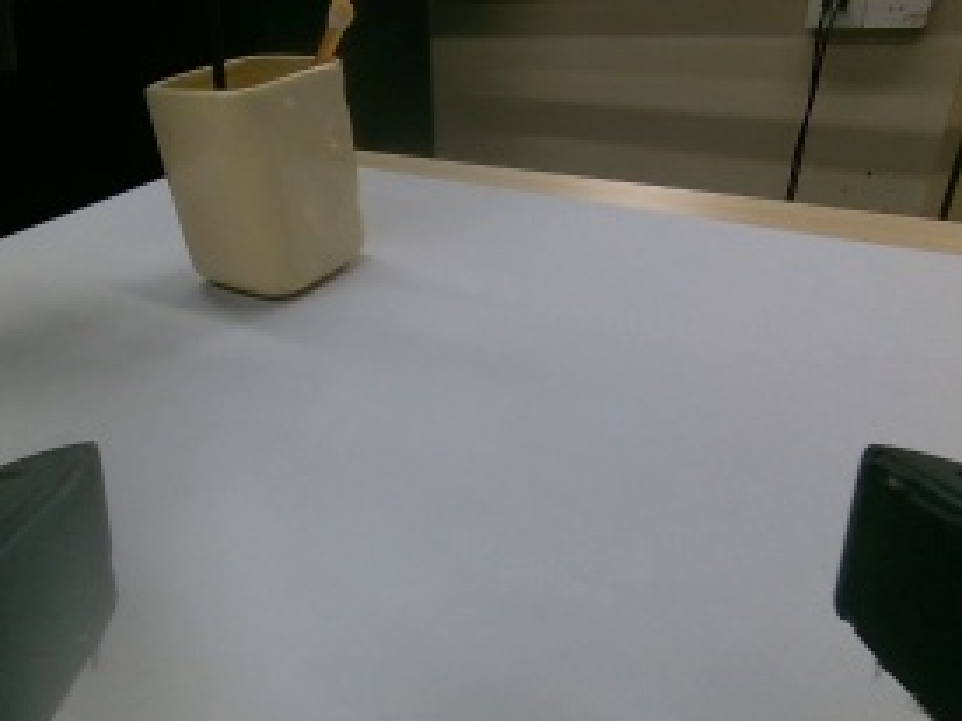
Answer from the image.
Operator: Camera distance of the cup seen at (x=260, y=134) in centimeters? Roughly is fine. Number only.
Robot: 36
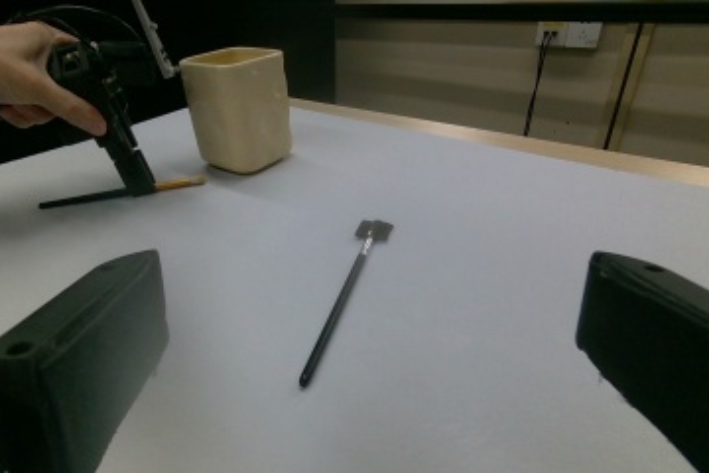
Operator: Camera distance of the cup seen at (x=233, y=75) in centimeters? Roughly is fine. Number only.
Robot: 39
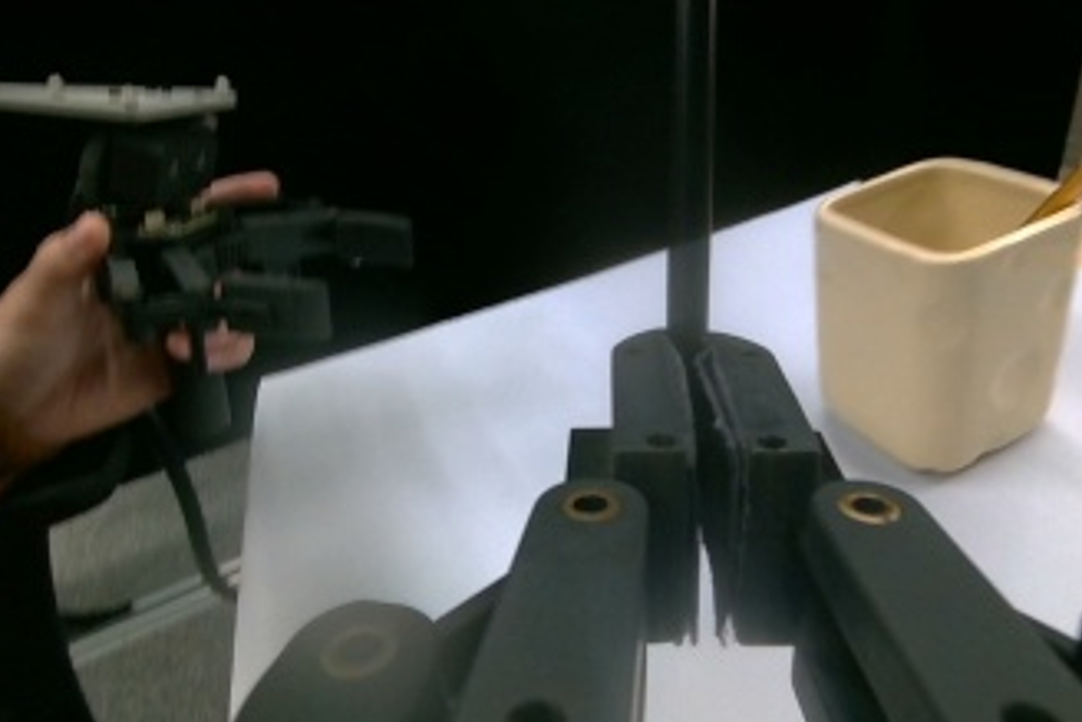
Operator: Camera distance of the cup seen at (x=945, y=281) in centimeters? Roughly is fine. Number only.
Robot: 26
